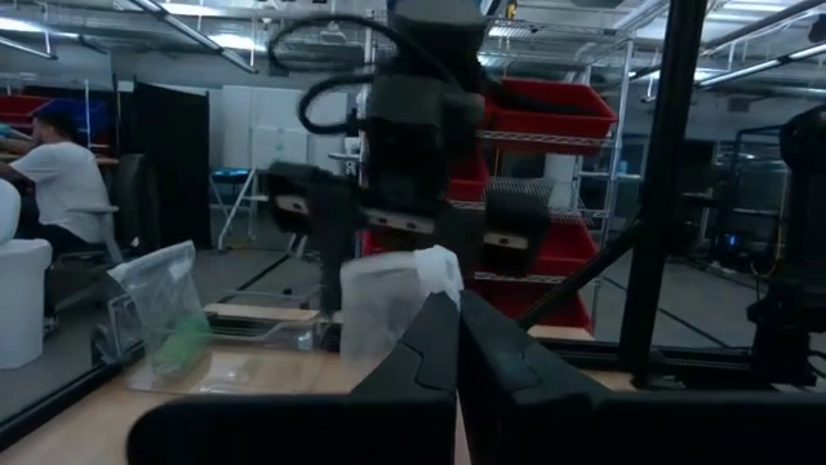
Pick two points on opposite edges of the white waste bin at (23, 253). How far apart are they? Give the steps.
True span ≈ 59.6 cm
Edges: (25, 240), (25, 363)
Span in pixels = 363 − 240 = 123 px
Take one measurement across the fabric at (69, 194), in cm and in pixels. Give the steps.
True span ≈ 58.4 cm
Edges: (44, 145), (94, 241)
Span in pixels = √((94 − 44)² + (241 − 145)²) = 108 px
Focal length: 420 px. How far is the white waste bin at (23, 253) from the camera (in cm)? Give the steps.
Distance = focal length × true span ÷ span in pixels = 420 × 59.6 ÷ 123 = 203.5 cm
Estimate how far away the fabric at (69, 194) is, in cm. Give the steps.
Distance = focal length × true span ÷ span in pixels = 420 × 58.4 ÷ 108 = 227.1 cm
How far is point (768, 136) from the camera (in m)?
5.070
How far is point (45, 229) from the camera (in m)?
2.278
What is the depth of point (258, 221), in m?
4.765
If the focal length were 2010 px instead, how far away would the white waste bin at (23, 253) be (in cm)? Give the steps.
Distance = focal length × true span ÷ span in pixels = 2010 × 59.6 ÷ 123 = 974.0 cm
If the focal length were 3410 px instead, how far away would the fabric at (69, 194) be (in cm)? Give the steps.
Distance = focal length × true span ÷ span in pixels = 3410 × 58.4 ÷ 108 = 1843.9 cm
